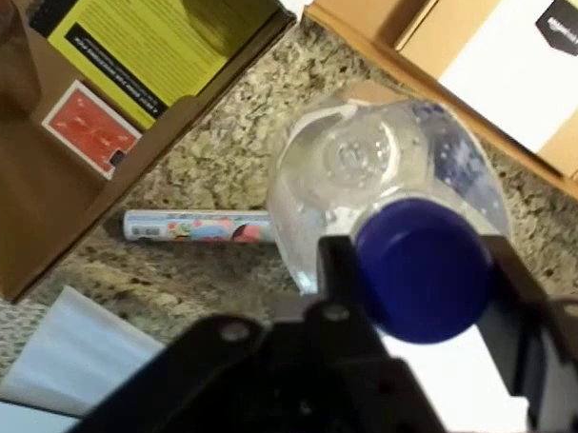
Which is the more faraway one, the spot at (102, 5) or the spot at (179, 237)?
spot at (179, 237)
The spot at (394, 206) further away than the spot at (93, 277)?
no
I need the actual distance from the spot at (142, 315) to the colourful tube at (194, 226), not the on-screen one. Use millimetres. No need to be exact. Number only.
113
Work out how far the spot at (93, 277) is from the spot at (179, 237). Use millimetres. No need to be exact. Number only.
107
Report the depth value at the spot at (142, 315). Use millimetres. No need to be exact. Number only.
711
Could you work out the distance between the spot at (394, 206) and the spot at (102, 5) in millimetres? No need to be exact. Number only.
565
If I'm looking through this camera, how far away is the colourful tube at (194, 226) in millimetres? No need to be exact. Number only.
761
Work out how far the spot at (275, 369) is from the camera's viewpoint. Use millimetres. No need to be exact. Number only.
119
